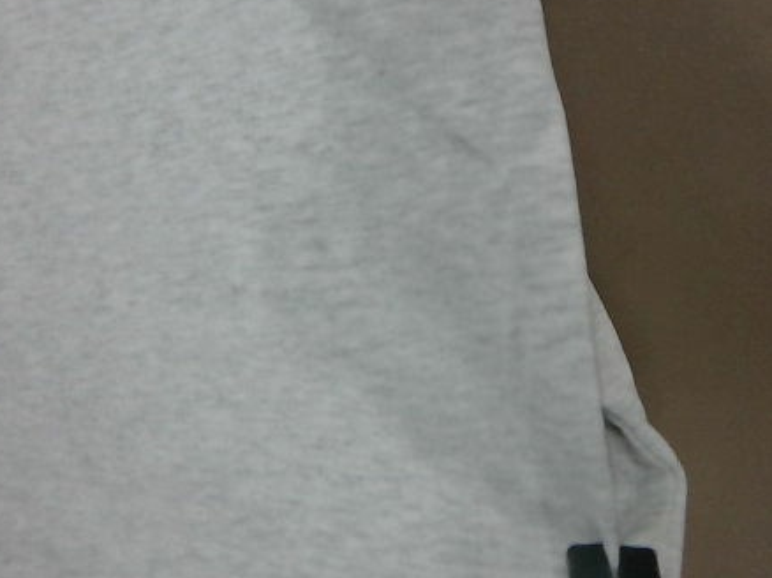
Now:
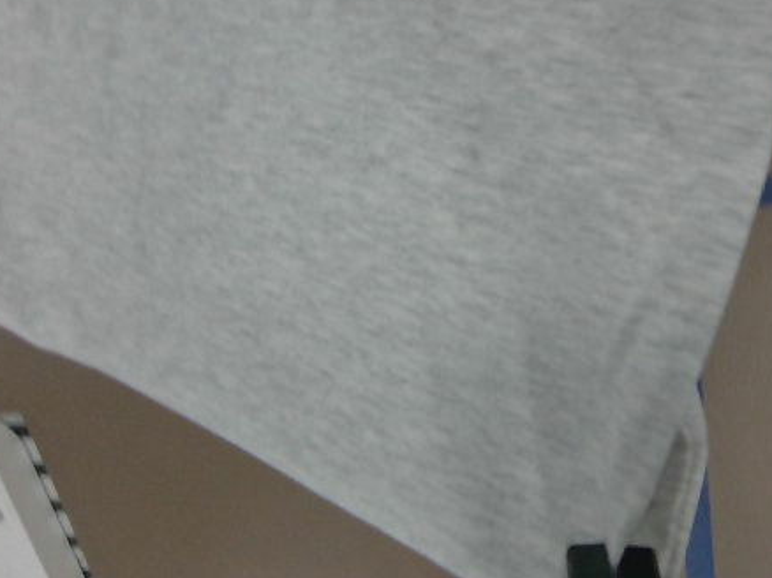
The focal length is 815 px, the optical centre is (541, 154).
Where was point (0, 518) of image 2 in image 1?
out of view
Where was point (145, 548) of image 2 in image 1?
out of view
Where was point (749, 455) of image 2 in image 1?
out of view
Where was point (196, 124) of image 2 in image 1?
out of view
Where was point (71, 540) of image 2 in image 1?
out of view
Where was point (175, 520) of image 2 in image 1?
out of view
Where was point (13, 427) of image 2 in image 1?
out of view
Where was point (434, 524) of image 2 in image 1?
out of view
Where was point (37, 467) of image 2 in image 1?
out of view
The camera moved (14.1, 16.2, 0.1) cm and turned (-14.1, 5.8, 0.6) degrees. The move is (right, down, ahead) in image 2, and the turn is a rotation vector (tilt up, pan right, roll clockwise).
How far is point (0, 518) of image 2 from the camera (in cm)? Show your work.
In image 1: out of view, so can't triangulate
Depth by eye ≈ 33.0 cm
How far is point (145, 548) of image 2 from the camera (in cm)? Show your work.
In image 1: out of view, so can't triangulate
Depth by eye ≈ 32.8 cm
